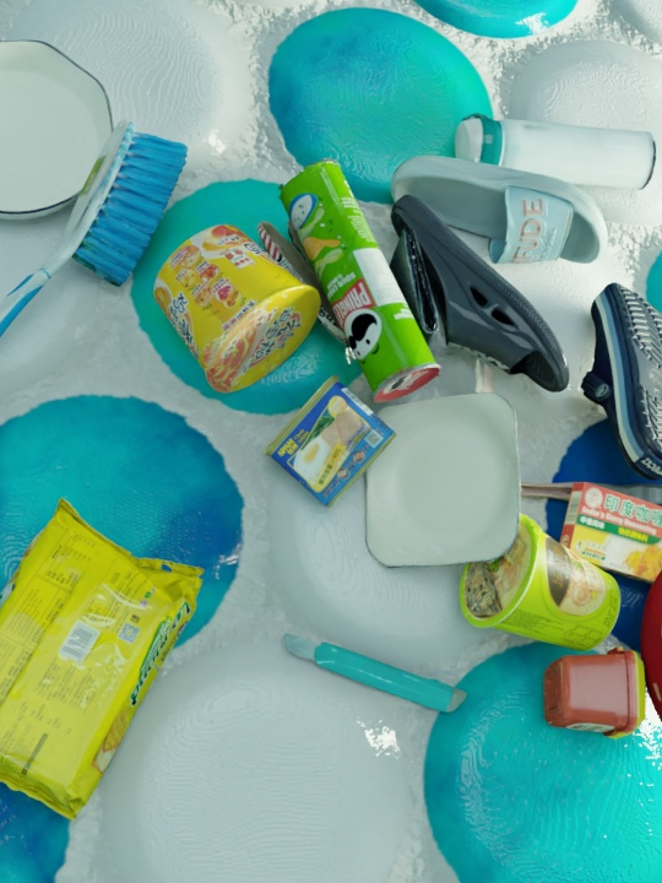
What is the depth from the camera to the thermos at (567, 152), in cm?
127.7
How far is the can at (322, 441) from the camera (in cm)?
108.1
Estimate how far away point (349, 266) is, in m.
1.056
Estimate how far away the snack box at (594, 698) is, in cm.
105.7
